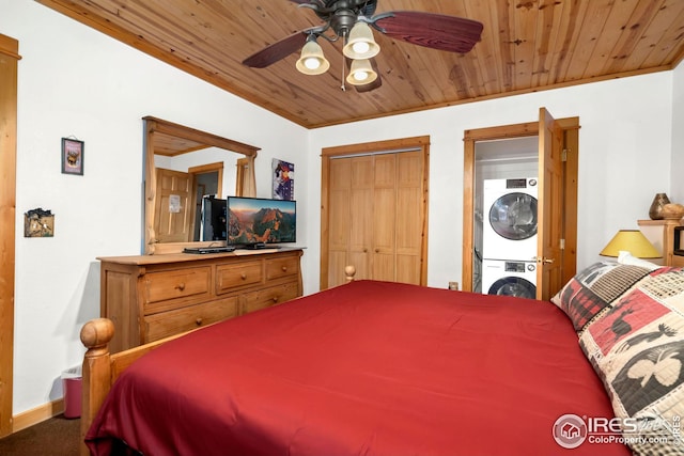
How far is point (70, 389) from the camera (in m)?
1.899
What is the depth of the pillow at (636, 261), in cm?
146.9
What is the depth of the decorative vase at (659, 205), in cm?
242.4
